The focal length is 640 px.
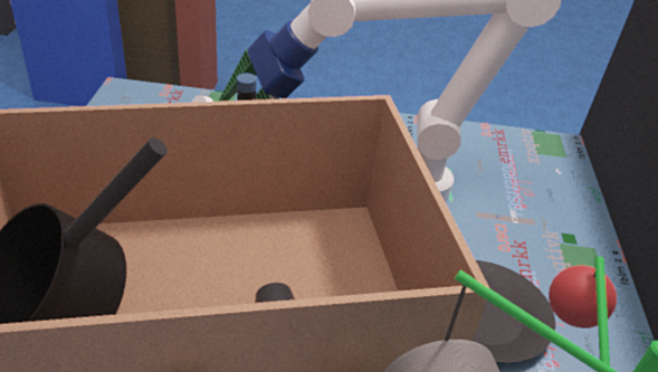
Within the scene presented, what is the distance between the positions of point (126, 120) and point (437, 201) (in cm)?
45.6

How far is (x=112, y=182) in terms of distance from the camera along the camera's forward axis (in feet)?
2.134

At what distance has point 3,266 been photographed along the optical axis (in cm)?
78.5

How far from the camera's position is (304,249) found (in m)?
1.023

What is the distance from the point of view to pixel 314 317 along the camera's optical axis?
0.665m

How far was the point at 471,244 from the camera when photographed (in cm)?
107.7

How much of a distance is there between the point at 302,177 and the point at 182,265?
0.785 feet

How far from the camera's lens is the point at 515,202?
3.849 feet

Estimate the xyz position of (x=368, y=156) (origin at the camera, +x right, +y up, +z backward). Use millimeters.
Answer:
(63, 47, -1050)

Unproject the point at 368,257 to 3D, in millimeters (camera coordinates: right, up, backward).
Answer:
(62, -114, -1023)

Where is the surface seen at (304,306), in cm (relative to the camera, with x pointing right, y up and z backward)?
(-2.5, -12.3, -65.0)

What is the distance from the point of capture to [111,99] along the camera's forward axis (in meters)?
1.322

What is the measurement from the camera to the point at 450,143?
3.511ft

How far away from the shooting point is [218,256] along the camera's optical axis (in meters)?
0.993
